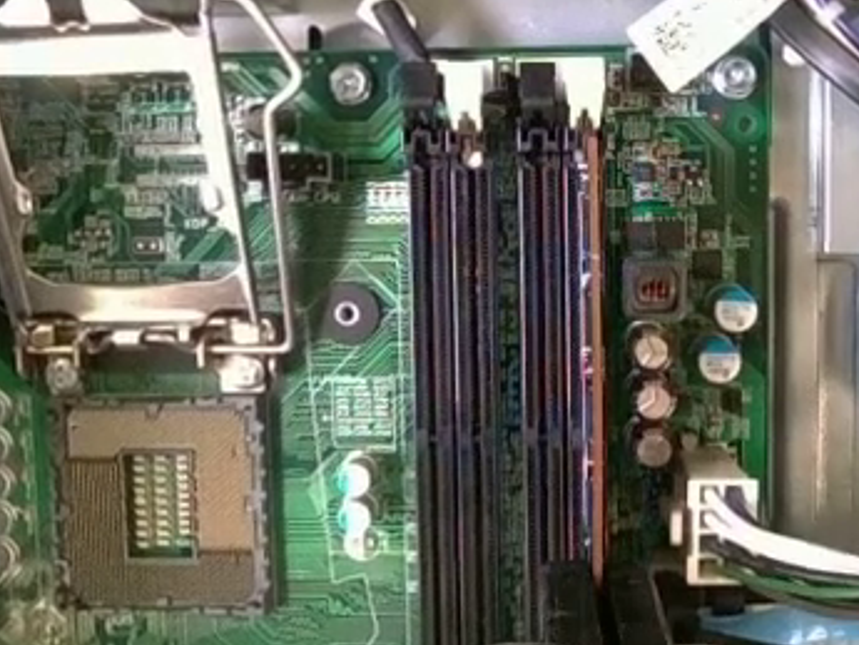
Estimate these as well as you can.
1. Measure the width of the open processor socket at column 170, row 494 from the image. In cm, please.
Just about 4.0 centimetres.
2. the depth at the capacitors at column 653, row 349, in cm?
It's about 17.7 centimetres away.
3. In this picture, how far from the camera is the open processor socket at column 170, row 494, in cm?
It's roughly 19.2 centimetres from the lens.
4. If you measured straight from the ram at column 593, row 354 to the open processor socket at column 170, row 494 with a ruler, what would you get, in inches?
About 3.5 inches apart.
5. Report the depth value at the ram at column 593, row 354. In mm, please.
I'd estimate 178 millimetres.
